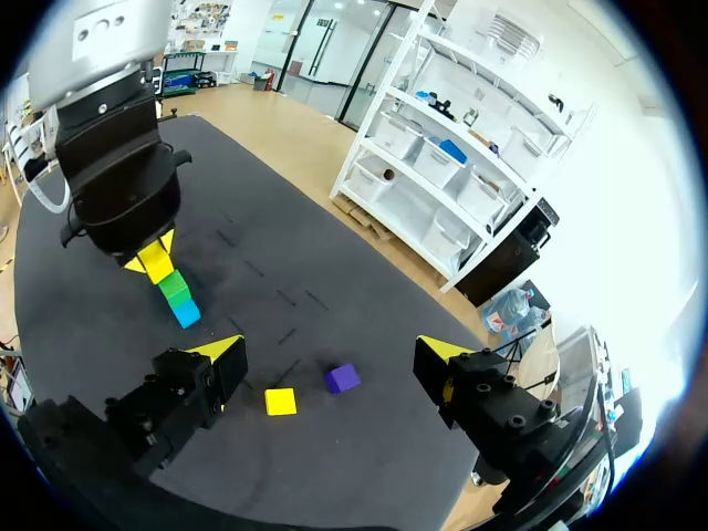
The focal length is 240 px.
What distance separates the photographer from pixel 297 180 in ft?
5.718

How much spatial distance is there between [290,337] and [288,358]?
3.0 cm

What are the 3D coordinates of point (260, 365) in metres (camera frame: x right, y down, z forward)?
(-0.098, 0.135, 0.259)

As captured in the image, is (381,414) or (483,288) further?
(483,288)

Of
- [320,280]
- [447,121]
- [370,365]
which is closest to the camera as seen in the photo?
[370,365]

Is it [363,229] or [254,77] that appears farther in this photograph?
[254,77]

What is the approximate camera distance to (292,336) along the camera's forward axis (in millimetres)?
300

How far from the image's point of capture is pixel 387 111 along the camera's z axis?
4.228ft

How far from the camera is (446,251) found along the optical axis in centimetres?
145.2

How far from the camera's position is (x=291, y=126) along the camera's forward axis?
2.338m

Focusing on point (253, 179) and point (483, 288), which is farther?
point (483, 288)

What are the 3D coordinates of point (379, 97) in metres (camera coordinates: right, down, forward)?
(0.251, -0.974, 1.169)

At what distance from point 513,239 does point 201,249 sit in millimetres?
1576

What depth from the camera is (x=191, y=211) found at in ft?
1.178

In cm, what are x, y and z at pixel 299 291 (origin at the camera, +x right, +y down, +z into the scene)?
(-6.0, 5.1, 34.8)

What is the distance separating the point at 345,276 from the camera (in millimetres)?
400

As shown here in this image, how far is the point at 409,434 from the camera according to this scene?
0.839 ft

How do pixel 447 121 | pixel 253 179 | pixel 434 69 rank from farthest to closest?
pixel 434 69 > pixel 447 121 > pixel 253 179

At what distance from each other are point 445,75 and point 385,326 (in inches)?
69.79

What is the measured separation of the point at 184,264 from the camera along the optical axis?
0.975ft

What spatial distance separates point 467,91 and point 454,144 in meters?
0.463

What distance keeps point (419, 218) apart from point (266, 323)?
1651 millimetres

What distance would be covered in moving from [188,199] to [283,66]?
3764mm
